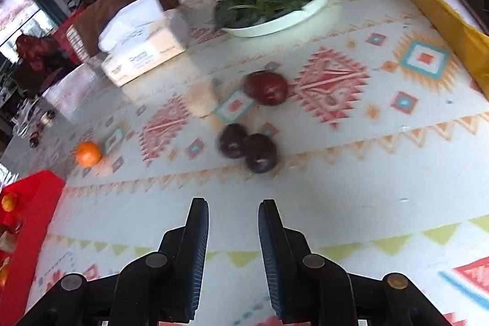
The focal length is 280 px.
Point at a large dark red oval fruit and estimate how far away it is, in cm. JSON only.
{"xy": [265, 88], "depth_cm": 22.7}
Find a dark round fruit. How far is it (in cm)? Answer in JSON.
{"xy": [233, 137], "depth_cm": 21.2}
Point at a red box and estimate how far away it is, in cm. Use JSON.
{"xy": [38, 193], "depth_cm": 30.7}
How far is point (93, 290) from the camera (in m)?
0.066
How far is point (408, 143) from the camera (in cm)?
15.8
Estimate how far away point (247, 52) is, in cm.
32.7
